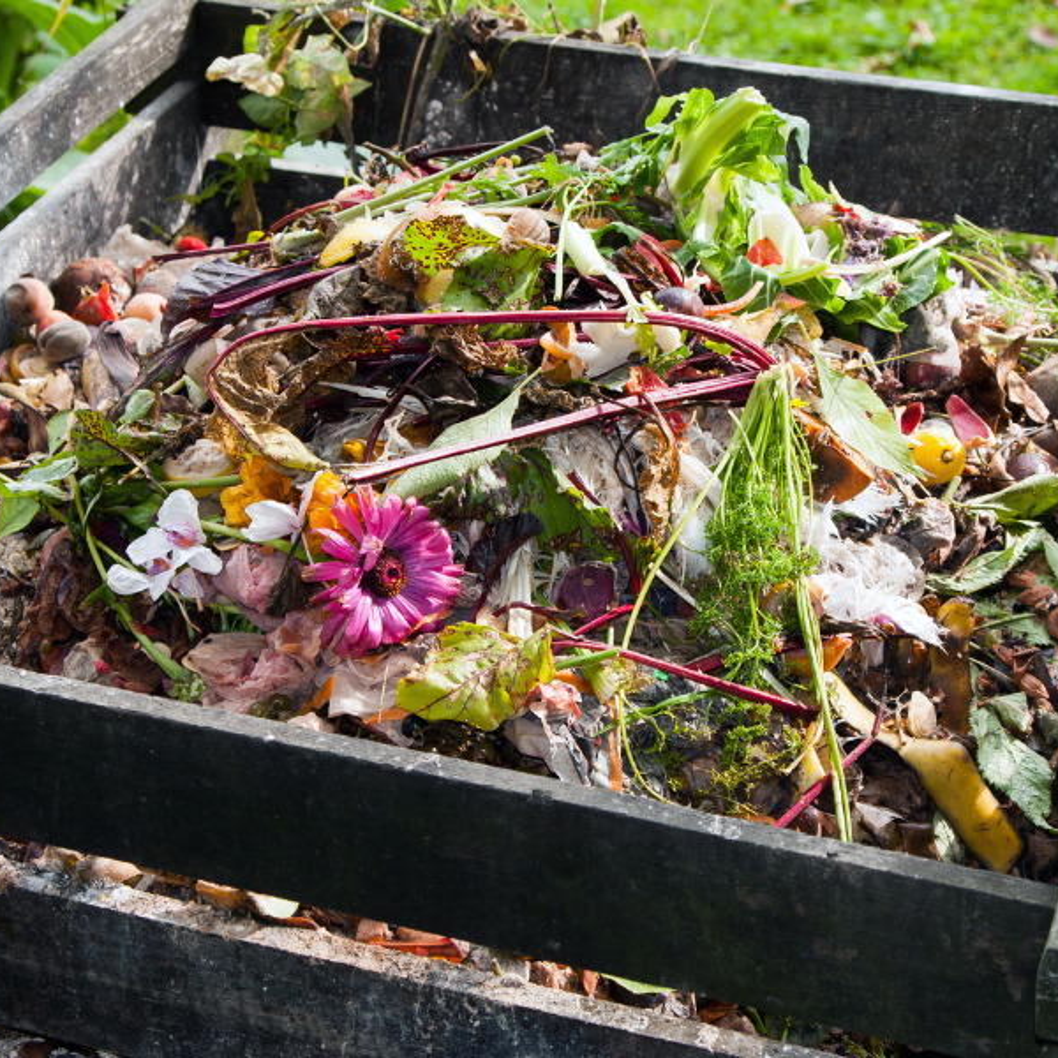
How much jaw opening does the wilted leaf at x=476, y=676 require, in millimetres? A rough figure will do. Just the number.
58
The pink gerbera flower at x=381, y=572 — how wide is it in reality, in millimetres? A rough figure will do. Just the number.
87
Kindly provide the distance between the wilted leaf at x=476, y=676 and the pink gerbera flower at x=381, y=572. Answer in millimetres. A rough figure will do. Just the number.
77
